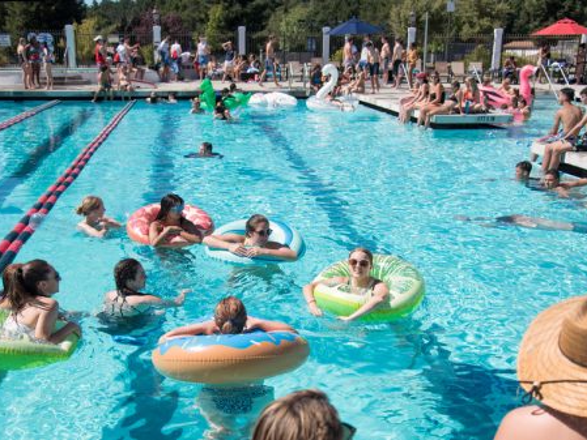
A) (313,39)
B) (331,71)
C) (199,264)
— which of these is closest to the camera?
(199,264)

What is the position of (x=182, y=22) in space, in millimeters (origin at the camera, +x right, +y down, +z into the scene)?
(-8953, -15912, 51904)

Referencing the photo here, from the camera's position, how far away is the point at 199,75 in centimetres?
2441

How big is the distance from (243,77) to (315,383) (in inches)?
803

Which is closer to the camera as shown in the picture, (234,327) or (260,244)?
(234,327)

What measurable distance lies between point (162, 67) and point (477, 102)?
12.5m

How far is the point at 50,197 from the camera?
26.8ft

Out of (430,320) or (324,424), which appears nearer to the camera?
(324,424)

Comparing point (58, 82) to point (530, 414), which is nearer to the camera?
point (530, 414)

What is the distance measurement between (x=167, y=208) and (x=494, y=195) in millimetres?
4695

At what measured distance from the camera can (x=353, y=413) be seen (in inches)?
149

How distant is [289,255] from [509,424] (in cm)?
370

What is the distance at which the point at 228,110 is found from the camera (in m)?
15.3

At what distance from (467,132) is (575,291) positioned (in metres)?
8.98

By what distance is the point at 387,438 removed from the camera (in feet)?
11.7

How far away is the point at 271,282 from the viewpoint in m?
5.58

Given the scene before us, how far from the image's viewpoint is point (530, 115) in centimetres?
1587

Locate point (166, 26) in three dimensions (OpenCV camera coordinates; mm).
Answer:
(-9946, -15181, 50542)

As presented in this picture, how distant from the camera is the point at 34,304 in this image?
158 inches

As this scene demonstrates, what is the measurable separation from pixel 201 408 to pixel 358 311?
1356 millimetres

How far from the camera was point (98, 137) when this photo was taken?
12.6m

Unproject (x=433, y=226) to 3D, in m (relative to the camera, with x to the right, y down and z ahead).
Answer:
(1.59, 0.07, 7.30)

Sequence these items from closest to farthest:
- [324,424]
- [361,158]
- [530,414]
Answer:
[324,424] → [530,414] → [361,158]
